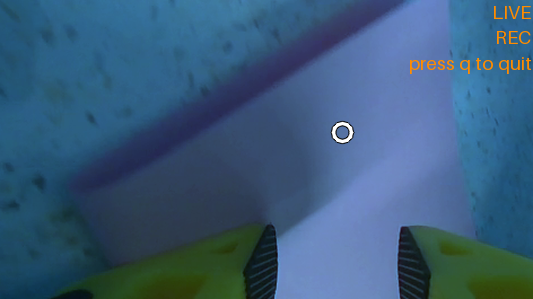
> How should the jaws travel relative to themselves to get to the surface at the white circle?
0.1 cm to the right, 1.1 cm up and 2.7 cm forward, relative to the hand.
